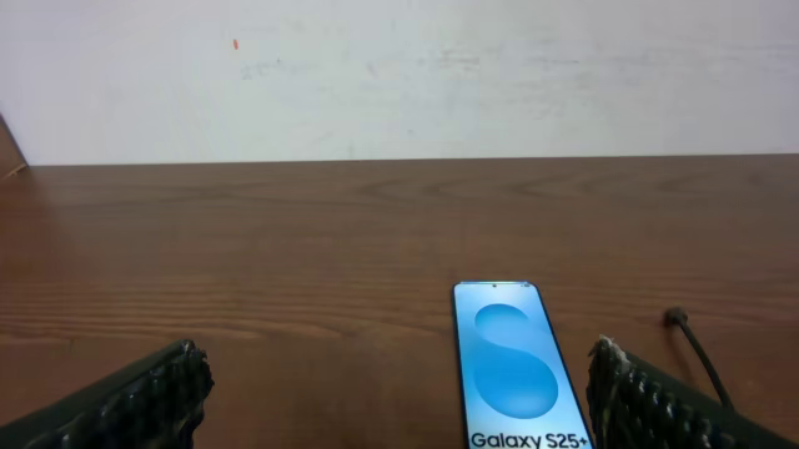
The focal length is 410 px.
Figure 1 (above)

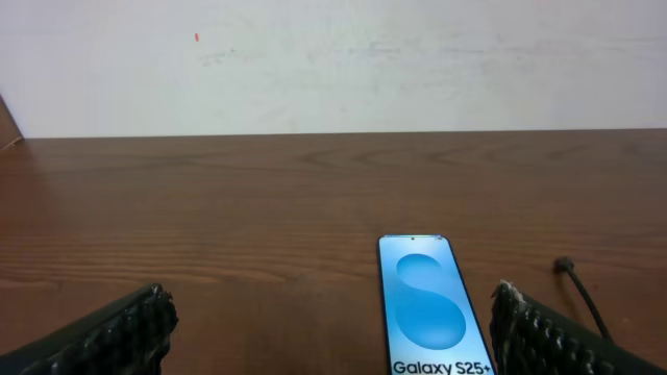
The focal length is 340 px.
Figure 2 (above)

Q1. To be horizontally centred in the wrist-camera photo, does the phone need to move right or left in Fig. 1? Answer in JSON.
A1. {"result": "left"}

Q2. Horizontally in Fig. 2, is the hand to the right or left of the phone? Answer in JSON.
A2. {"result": "left"}

